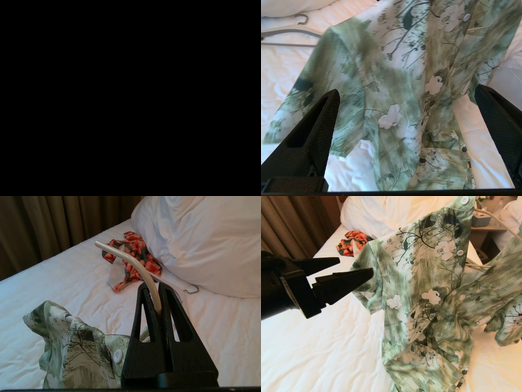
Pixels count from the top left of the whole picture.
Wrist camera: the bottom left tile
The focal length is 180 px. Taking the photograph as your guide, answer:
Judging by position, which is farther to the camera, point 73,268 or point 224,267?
point 73,268

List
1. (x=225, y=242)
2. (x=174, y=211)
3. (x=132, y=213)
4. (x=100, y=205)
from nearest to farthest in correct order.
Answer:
(x=225, y=242) → (x=174, y=211) → (x=132, y=213) → (x=100, y=205)

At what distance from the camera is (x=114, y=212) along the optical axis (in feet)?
6.146

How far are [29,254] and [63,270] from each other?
91.2 cm

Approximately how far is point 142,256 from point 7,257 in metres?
1.212

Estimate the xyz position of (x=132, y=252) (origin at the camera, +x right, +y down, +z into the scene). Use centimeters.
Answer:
(1.4, -23.0, 97.1)

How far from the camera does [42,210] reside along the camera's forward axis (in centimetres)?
140.1

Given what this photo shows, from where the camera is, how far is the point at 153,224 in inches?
37.85

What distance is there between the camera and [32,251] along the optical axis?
161.0 centimetres

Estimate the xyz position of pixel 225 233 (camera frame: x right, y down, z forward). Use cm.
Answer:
(41.6, -26.2, 72.8)

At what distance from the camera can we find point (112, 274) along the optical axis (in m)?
0.890

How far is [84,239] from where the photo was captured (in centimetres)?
176.7

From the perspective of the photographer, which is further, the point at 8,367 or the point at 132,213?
the point at 132,213

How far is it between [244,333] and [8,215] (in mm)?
1728

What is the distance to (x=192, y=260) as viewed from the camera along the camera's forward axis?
793mm

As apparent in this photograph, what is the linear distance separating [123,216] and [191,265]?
1417 millimetres

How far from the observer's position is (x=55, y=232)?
1.591m
